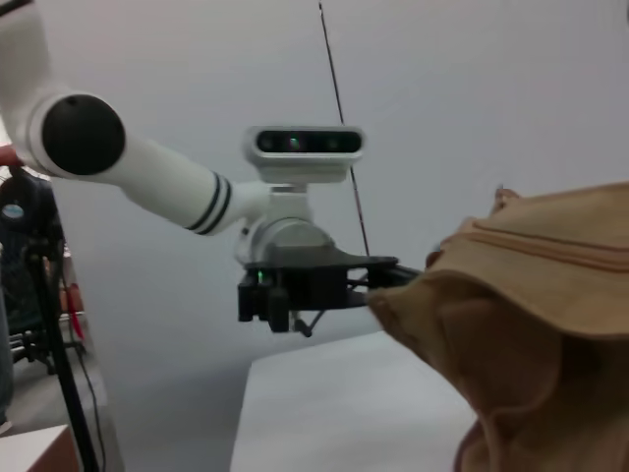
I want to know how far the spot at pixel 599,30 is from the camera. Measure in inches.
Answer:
The camera is 31.6 in from the spot at pixel 599,30.
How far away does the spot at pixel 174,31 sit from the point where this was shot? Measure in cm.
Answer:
Around 78.0 cm.
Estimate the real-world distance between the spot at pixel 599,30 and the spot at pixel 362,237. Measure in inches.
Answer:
approx 16.5 in
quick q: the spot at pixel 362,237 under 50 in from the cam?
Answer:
Yes.
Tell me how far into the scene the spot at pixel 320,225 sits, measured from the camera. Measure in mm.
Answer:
About 823 mm.
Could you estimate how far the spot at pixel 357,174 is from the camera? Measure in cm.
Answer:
81.7 cm or so.
